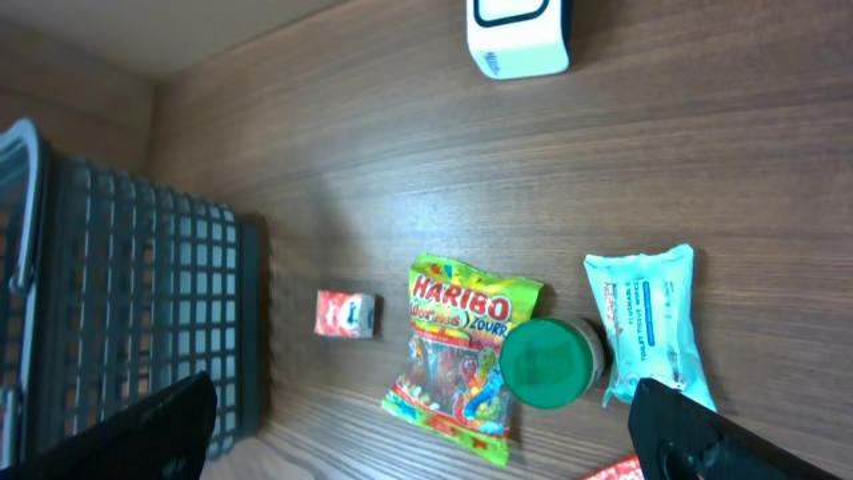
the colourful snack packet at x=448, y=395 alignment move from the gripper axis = 23 millimeters right and 238 millimeters down
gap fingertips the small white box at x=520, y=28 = 379 millimeters
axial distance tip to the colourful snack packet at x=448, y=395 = 243 millimeters
